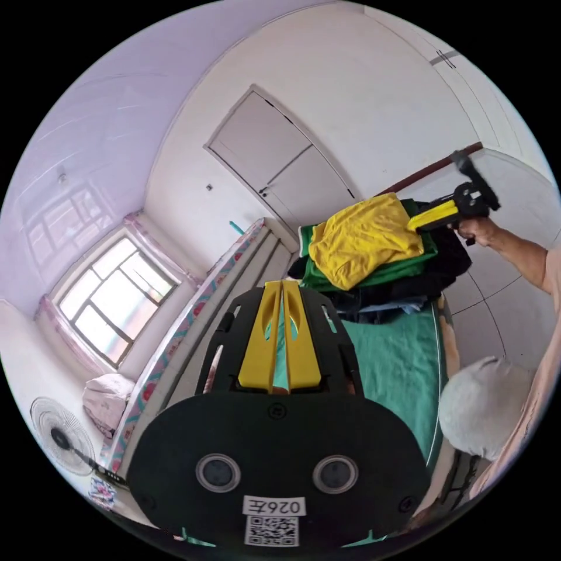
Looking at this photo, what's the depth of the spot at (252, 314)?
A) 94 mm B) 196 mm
A)
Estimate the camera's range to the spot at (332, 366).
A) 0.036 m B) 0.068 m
B)
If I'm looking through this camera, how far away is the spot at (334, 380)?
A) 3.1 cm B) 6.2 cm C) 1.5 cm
B)
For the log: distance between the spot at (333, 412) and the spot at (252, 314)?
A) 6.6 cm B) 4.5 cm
A)
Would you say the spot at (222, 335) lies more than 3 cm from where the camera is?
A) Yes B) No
A)
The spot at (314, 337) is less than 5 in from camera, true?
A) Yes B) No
A)
